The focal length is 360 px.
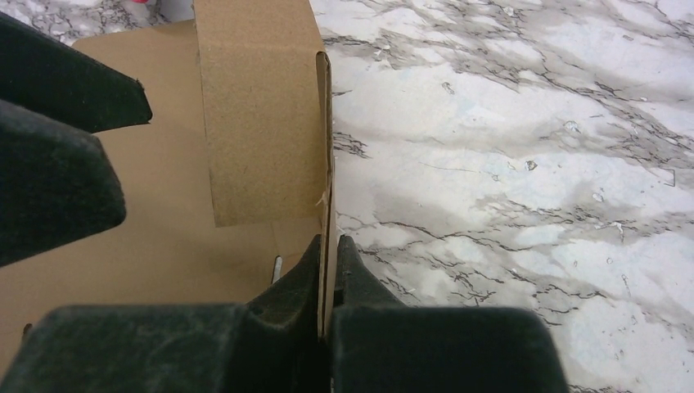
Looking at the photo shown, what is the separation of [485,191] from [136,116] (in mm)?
183

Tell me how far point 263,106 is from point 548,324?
17.1 centimetres

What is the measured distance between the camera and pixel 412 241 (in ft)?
0.660

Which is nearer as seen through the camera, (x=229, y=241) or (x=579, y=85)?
(x=229, y=241)

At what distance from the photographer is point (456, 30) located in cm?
28.0

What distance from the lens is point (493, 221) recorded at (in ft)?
0.672

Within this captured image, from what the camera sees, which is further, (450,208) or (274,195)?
(450,208)

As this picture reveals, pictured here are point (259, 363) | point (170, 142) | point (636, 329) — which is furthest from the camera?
point (170, 142)

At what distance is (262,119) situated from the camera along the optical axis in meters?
0.116

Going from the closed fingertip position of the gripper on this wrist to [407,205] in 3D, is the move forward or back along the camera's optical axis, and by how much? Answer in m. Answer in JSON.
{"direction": "forward", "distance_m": 0.062}

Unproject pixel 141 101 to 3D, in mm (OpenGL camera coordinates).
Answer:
(-71, 33, -120)

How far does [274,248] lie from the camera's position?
0.198 meters

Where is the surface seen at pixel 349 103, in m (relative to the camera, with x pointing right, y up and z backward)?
(0.000, 0.067, -0.250)

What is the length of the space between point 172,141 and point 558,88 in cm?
26.9

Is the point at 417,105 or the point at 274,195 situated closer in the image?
the point at 274,195

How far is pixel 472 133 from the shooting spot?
234mm

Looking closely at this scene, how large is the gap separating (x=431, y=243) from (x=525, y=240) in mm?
53

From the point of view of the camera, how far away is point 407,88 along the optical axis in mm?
254

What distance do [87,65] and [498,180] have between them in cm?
20.6

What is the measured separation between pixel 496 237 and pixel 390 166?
0.075 m

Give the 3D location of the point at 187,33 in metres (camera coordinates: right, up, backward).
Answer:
(-0.130, 0.133, -0.284)

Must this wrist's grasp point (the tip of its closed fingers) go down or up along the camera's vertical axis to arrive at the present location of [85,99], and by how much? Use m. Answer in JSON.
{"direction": "up", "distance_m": 0.050}

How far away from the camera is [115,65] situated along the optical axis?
0.264 m

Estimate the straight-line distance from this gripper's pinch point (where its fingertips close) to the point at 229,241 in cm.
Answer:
8.0

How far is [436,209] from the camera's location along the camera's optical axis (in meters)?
0.210

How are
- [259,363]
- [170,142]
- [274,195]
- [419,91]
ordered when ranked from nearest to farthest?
[259,363], [274,195], [170,142], [419,91]

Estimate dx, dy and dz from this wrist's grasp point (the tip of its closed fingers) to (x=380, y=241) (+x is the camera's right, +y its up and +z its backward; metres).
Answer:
(0.023, -0.005, -0.053)
